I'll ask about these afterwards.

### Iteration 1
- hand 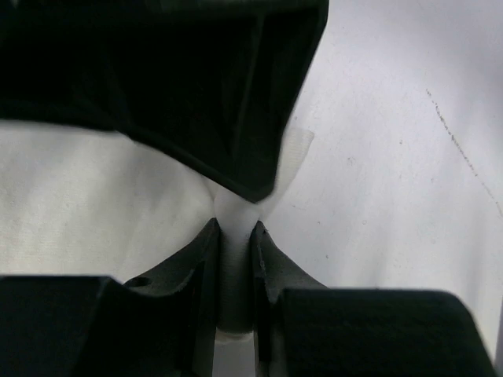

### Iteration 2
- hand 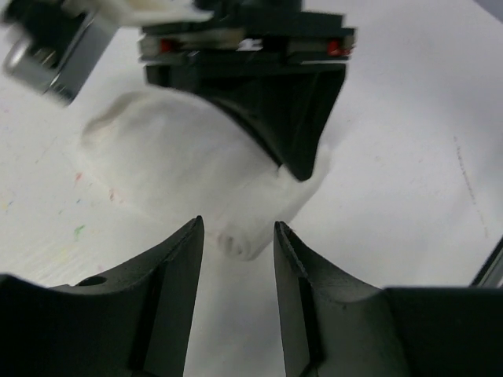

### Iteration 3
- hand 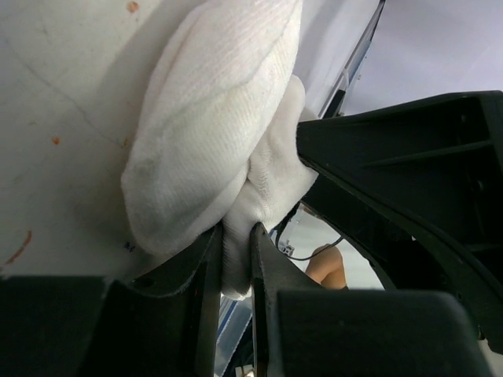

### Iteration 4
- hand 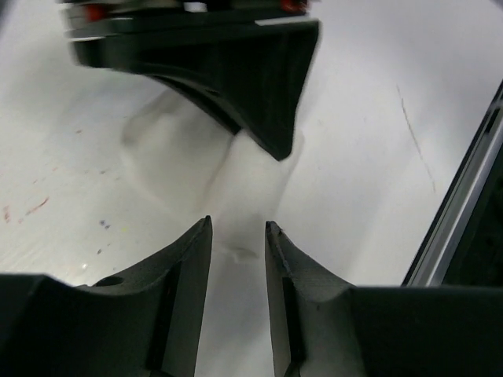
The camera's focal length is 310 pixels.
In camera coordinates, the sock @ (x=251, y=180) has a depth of 19.7 cm.
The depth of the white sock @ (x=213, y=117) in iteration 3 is 8.6 cm.
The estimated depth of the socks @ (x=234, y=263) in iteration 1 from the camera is 12.3 cm.
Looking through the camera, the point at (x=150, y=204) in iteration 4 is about 19.3 cm away.
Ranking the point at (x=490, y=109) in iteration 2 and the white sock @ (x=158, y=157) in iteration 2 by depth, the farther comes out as the point at (x=490, y=109) in iteration 2.
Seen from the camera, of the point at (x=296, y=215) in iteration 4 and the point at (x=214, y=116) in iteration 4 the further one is the point at (x=296, y=215) in iteration 4.
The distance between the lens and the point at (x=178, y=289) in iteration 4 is 8.6 cm.
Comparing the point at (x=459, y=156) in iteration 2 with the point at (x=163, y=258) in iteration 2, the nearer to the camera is the point at (x=163, y=258) in iteration 2.
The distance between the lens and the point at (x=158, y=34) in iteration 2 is 13.7 cm.
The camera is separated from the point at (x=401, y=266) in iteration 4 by 22.3 cm.
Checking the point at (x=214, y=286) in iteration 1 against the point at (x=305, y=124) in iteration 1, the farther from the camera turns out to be the point at (x=305, y=124) in iteration 1.
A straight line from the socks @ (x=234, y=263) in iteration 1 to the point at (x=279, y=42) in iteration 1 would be 8.2 cm long.
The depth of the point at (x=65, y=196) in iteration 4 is 18.2 cm.
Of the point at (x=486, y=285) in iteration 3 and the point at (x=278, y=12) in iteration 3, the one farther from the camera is the point at (x=486, y=285) in iteration 3.
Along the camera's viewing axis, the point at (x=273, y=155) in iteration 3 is 13.2 cm out.
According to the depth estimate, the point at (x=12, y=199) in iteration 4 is 17.5 cm from the camera.
